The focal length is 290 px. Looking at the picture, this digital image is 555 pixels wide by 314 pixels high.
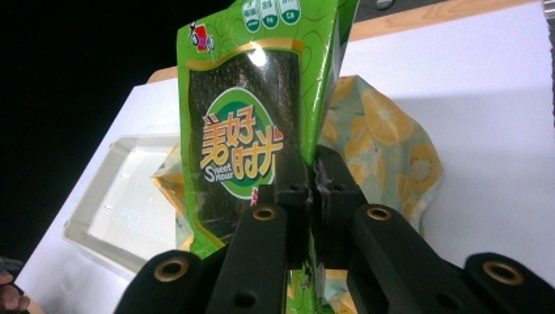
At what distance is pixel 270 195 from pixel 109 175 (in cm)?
56.7

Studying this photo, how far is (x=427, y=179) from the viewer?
0.23 m

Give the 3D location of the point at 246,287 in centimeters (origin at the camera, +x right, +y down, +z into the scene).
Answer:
(-0.5, 2.3, 5.0)

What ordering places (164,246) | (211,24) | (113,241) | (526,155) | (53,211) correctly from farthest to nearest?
(53,211) → (113,241) → (164,246) → (526,155) → (211,24)

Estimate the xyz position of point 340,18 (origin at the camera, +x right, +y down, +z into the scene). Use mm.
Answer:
(21, -46, 95)

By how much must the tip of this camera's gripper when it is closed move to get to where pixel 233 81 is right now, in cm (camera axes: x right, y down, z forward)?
(-2.9, -4.2, 2.3)

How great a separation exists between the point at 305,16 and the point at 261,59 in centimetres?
2.8

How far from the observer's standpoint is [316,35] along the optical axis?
0.10 m

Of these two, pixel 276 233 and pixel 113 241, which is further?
pixel 113 241

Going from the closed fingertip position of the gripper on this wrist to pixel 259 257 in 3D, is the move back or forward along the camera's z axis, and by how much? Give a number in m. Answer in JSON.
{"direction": "back", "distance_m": 0.055}

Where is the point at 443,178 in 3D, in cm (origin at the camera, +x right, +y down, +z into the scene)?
(13.9, 1.8, 23.7)

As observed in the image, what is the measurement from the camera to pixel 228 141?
0.14 m

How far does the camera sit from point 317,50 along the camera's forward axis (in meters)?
0.10

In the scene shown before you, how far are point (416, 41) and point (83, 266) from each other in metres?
0.61

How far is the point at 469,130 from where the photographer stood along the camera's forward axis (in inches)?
10.29

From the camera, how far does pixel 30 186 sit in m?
0.69

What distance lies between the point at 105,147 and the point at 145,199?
0.917 feet

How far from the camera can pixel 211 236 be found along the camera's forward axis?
16.0 centimetres

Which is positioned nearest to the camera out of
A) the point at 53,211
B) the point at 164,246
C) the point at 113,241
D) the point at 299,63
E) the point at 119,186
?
the point at 299,63

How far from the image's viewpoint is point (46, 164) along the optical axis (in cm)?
72.4

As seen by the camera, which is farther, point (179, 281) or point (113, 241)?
point (113, 241)

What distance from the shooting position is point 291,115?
0.11 metres

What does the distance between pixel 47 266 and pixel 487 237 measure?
70.0cm

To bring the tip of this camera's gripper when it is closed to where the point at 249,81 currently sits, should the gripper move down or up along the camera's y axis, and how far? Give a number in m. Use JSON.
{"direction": "up", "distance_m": 0.040}

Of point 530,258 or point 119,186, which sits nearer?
point 530,258

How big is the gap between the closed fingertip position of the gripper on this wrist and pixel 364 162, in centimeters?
14.9

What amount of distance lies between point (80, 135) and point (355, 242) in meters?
0.92
